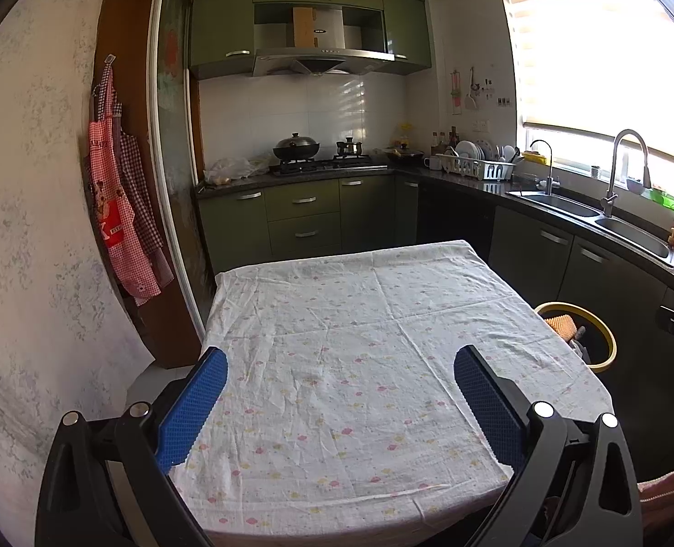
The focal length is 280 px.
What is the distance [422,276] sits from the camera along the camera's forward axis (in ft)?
1.903

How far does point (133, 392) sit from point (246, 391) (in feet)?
4.184

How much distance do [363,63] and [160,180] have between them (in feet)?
5.194

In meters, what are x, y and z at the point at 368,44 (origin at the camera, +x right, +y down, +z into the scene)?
(0.249, -1.796, 1.648)

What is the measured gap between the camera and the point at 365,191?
69.17 inches

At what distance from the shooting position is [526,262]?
0.929m

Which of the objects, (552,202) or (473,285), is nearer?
(473,285)

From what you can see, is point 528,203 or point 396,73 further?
point 396,73

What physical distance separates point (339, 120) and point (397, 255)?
5.858ft

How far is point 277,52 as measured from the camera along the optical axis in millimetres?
1266

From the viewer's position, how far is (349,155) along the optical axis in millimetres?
1888

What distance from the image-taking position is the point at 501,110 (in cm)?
131.9

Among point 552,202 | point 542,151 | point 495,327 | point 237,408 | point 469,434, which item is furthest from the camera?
point 542,151

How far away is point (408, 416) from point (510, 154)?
162.9 centimetres

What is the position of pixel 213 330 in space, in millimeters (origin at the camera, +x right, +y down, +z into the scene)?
(-212, 98, 442)

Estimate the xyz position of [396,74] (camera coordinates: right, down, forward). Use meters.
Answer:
(0.505, -1.708, 1.918)

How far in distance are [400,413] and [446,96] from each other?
2.195m

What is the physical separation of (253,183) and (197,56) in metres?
0.970

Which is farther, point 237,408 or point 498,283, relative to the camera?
point 498,283

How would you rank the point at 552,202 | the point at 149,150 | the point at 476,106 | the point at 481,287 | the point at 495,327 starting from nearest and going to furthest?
the point at 495,327 < the point at 481,287 < the point at 149,150 < the point at 552,202 < the point at 476,106

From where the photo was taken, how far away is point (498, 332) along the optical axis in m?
0.399

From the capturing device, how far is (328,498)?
0.204m

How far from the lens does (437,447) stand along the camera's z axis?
244 mm
